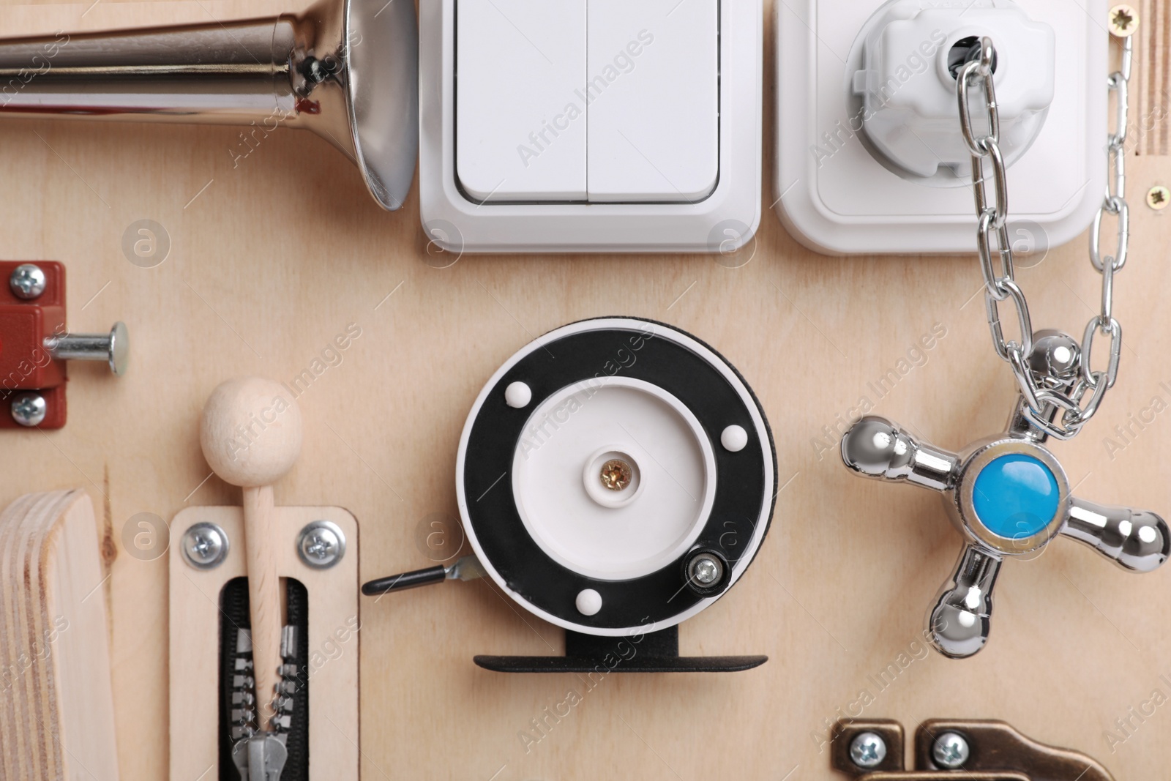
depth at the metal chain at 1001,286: 0.23 m
